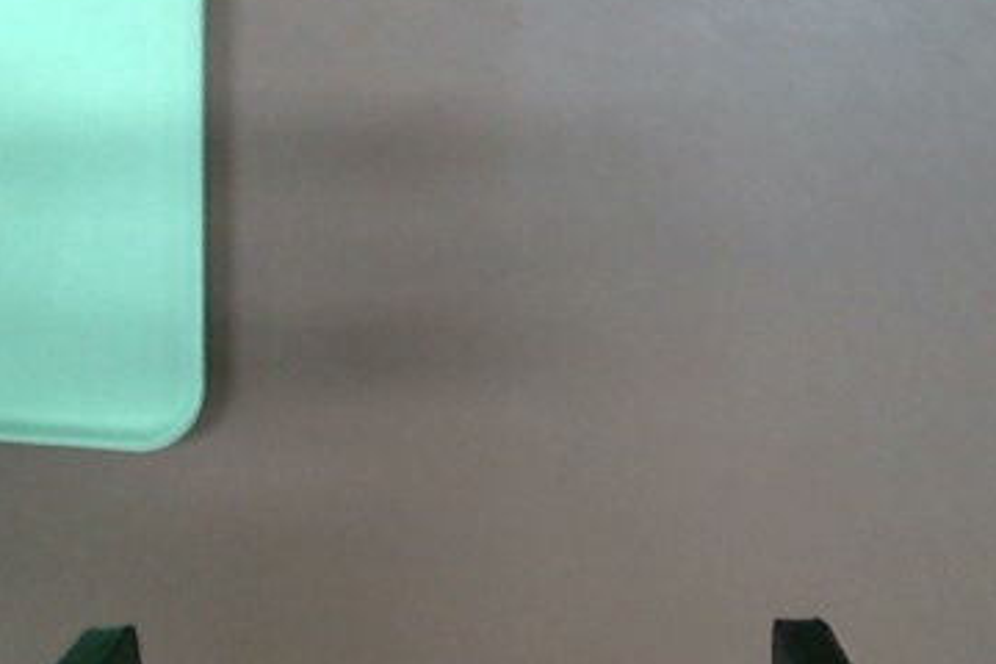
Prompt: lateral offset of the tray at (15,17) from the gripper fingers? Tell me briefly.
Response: Approximately 22.6 cm left.

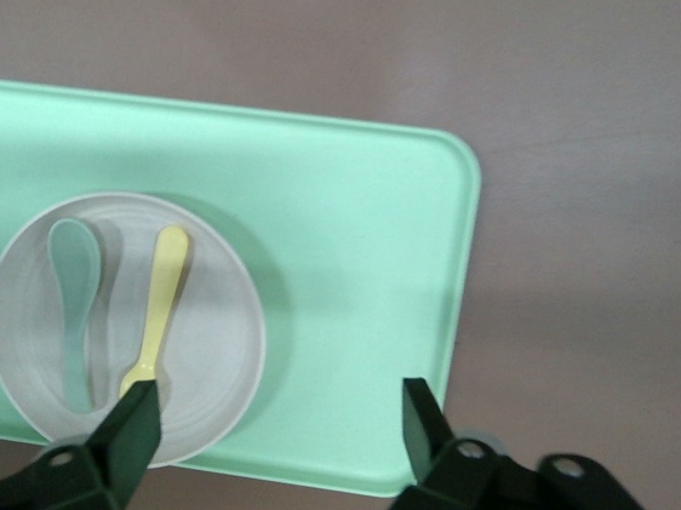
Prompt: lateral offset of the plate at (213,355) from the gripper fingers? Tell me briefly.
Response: Approximately 6.0 cm left.

